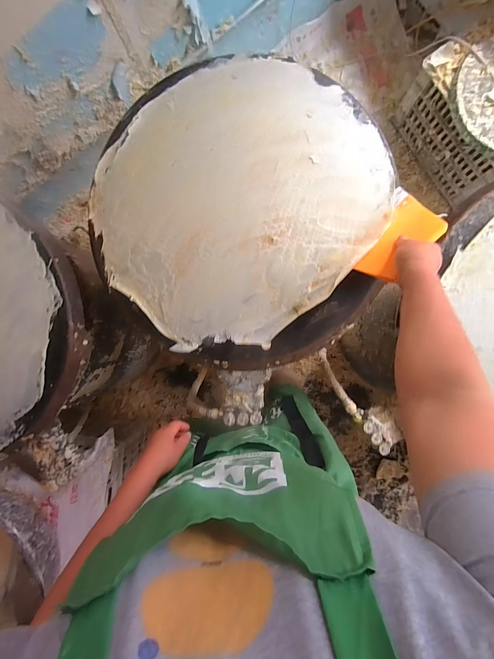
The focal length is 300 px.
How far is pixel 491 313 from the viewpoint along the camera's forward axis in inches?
23.03

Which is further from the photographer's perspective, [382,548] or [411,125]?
[411,125]

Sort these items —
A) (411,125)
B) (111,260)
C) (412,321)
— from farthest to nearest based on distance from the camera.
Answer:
(411,125), (111,260), (412,321)

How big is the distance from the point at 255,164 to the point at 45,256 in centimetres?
49.6

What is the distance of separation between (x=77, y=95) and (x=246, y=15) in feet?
2.179

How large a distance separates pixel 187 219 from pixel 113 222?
162 mm

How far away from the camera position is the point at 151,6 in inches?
33.86

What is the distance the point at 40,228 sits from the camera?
0.652 metres

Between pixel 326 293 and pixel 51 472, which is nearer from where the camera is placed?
pixel 326 293

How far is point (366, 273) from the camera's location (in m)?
0.564

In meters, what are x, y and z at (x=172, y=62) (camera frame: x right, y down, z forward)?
(-0.258, -0.928, 1.035)

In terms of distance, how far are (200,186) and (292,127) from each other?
0.217m

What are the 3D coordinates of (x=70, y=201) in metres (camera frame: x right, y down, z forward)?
(-0.774, -0.562, 1.308)

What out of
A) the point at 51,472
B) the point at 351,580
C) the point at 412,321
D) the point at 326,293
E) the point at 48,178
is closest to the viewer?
the point at 351,580

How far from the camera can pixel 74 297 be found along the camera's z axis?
660mm

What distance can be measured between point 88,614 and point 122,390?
1248 millimetres

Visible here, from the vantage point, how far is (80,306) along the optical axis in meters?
0.671

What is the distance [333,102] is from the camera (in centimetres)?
59.6

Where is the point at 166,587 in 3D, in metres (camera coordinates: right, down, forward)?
(-0.055, 0.178, 0.205)

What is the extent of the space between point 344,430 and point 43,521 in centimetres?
114.2

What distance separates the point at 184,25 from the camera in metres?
0.954

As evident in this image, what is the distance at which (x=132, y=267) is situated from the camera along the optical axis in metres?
0.618

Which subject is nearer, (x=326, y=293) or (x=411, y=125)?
(x=326, y=293)
